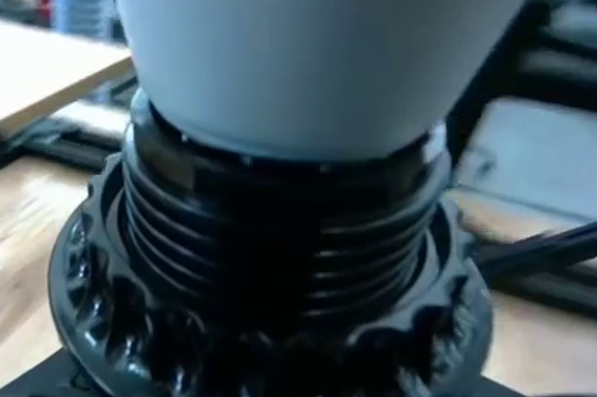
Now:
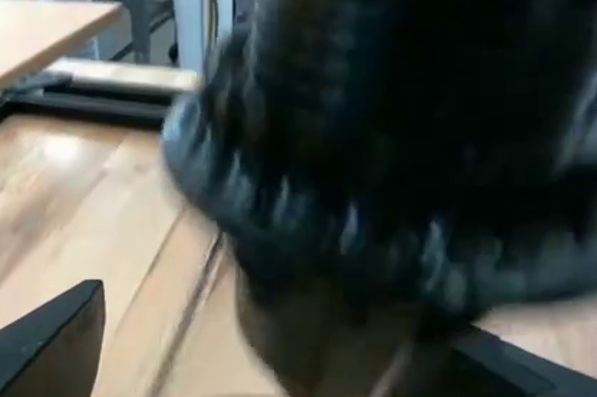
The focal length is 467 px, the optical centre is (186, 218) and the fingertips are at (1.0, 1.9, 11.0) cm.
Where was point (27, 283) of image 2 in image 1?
[18, 351]
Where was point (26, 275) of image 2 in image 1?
[18, 342]
